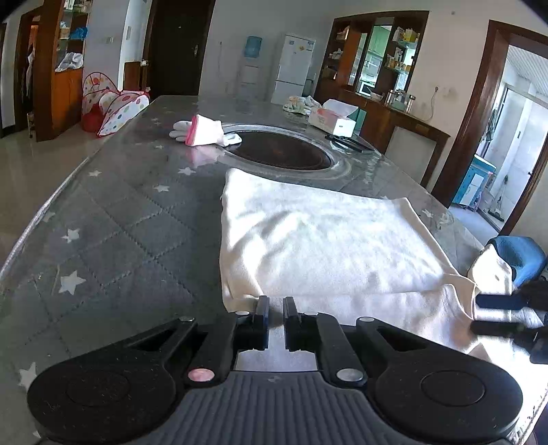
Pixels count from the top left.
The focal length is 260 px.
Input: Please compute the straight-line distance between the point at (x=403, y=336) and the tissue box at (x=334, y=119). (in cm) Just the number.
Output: 69.6
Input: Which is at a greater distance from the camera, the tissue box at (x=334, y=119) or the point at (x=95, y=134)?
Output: point at (x=95, y=134)
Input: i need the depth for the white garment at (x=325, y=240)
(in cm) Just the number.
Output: 26.1
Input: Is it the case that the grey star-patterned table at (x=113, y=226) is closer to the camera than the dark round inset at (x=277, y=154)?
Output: Yes.
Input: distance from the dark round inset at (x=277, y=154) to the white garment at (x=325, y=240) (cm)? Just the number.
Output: 26.3
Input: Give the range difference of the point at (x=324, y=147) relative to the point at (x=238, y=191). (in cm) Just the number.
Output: 28.0
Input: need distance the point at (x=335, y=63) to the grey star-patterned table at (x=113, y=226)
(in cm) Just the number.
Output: 455.8
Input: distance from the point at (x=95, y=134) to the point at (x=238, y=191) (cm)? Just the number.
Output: 290.9
